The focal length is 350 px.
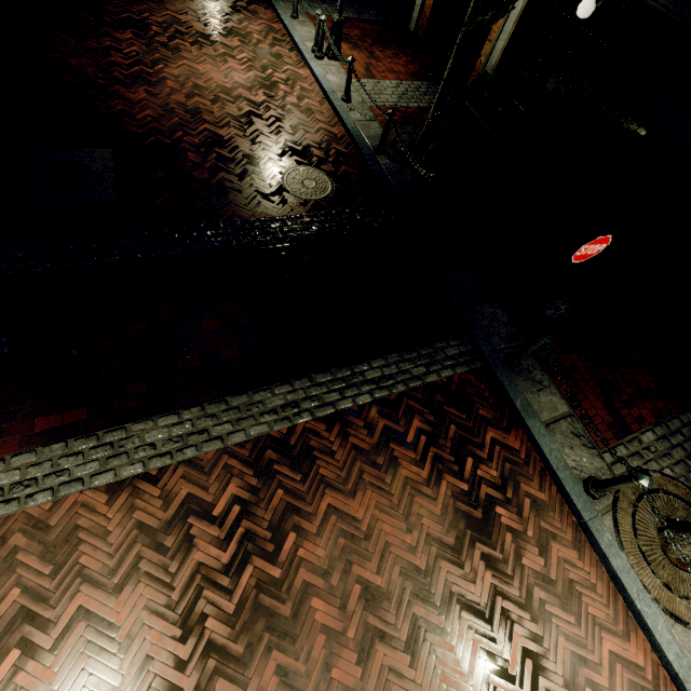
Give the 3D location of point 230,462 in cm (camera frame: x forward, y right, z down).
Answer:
(409, -136, 139)

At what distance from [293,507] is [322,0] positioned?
1488 centimetres

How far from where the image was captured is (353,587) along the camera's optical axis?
3.73 meters

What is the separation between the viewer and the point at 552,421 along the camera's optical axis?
5094mm

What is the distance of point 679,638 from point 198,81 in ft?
40.7

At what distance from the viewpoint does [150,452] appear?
156 inches

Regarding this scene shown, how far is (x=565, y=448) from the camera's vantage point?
4.92 m

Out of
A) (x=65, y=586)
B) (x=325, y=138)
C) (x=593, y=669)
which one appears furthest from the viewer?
(x=325, y=138)

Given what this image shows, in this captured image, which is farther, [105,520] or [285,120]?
[285,120]

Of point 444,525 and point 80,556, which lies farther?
point 444,525

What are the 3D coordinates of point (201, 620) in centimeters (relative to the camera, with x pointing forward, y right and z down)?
(336, -140, 267)

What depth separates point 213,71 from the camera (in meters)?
8.12

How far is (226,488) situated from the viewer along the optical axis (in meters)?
3.96

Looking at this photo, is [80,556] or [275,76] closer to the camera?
[80,556]

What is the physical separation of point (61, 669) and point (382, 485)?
3.40 m

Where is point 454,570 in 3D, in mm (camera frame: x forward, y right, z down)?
(4004, 1257, 2609)

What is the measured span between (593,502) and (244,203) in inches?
280

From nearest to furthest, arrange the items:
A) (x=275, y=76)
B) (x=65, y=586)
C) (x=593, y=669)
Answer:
(x=65, y=586), (x=593, y=669), (x=275, y=76)

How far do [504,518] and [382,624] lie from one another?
195cm

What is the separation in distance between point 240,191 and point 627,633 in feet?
27.7

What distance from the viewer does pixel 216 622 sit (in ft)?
11.1

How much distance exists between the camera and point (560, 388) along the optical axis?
546 cm

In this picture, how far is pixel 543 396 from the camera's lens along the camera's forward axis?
17.3 ft
